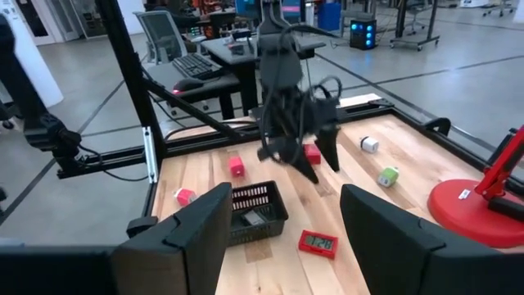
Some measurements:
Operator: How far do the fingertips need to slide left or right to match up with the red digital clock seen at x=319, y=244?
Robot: right: 8.9 cm
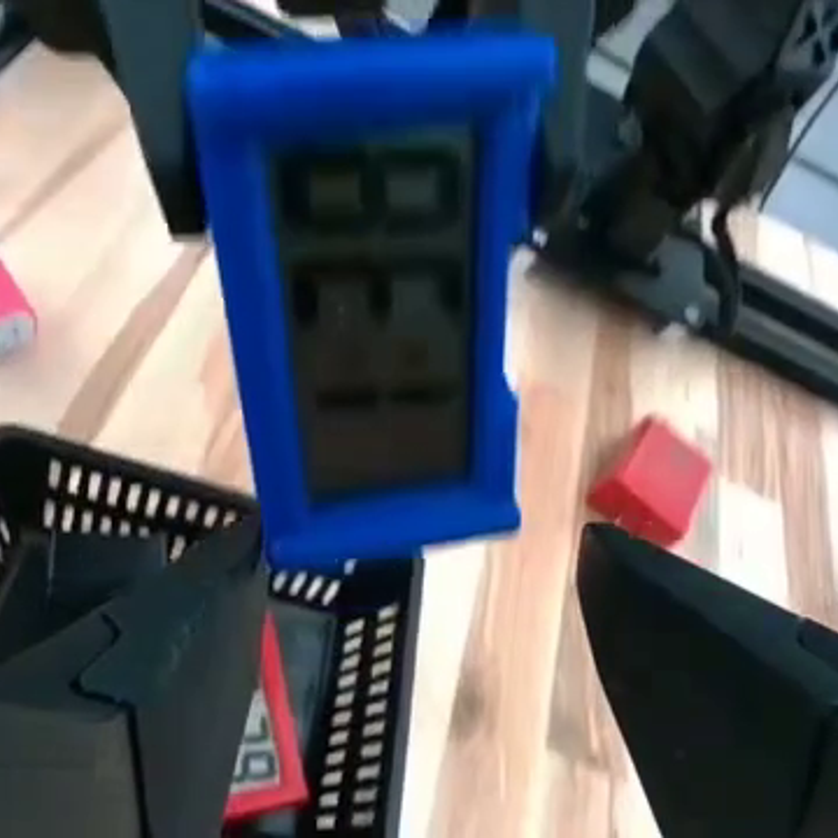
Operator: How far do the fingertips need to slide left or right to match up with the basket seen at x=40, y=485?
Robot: left: 11.9 cm
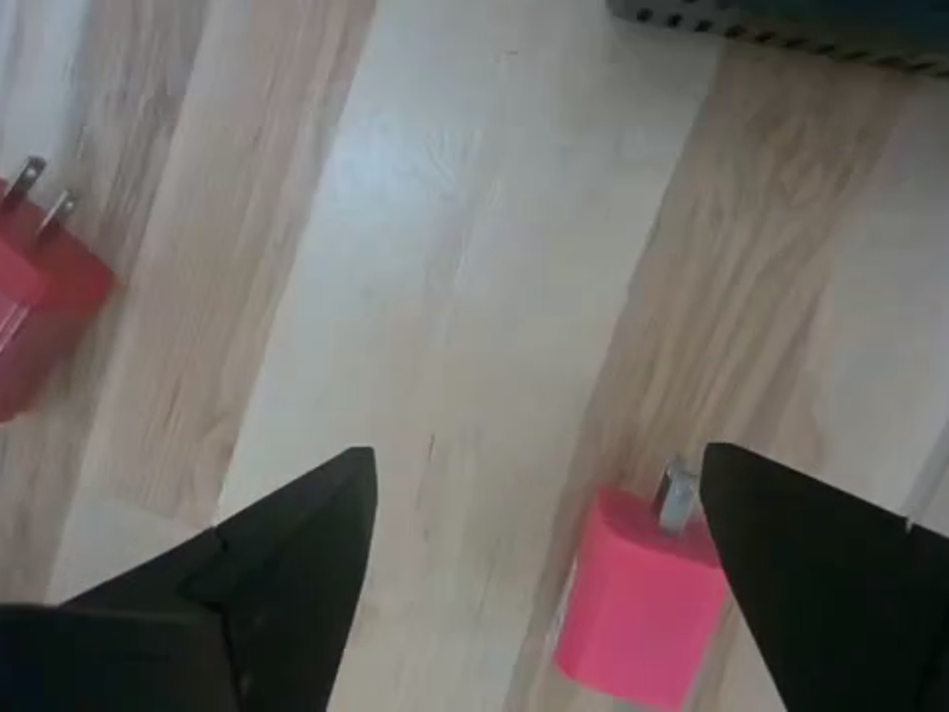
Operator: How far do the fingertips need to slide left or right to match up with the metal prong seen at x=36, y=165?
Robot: left: 14.1 cm
